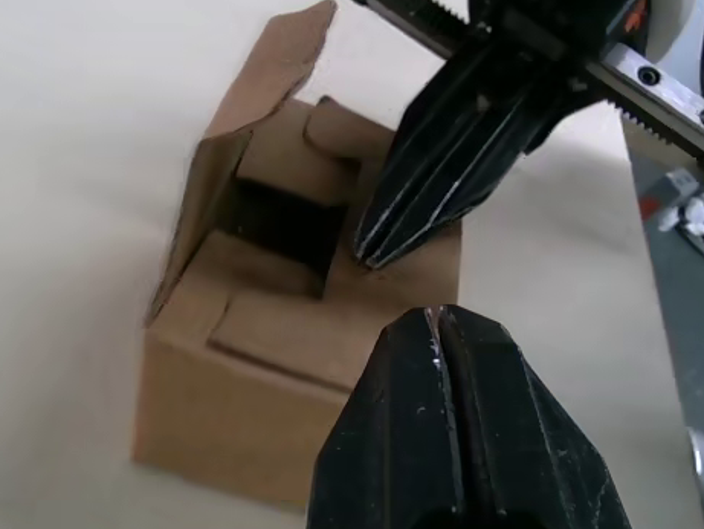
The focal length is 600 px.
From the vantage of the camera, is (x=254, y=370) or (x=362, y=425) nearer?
(x=362, y=425)

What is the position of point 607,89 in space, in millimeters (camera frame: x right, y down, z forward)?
(66, -45, 154)

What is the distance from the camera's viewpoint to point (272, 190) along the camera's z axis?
0.510 feet

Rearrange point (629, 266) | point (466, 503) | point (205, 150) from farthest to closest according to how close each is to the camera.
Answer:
point (629, 266), point (205, 150), point (466, 503)

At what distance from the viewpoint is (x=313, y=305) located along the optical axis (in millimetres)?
137

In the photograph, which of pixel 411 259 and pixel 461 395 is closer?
pixel 461 395

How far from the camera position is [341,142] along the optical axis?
0.542 ft

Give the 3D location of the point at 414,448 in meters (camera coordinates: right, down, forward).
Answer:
(0.006, 0.019, 0.061)

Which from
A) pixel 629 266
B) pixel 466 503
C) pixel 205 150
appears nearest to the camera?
pixel 466 503

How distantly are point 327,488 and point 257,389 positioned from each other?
68 mm

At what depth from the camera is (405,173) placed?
15.2 cm

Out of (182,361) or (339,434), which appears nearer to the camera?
(339,434)

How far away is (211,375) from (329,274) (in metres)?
0.036

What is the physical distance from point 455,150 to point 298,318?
60mm

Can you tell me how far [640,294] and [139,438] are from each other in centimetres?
23.1

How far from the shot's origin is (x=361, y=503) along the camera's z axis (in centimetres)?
5.8

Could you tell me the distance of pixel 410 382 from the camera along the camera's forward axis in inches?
2.76

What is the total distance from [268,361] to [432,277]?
0.046m

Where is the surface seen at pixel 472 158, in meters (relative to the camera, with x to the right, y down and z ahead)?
(0.031, -0.027, 0.152)

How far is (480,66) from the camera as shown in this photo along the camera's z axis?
161mm

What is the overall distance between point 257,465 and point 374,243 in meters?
0.060

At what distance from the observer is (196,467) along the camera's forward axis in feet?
0.491

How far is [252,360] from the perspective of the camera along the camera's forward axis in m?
0.125
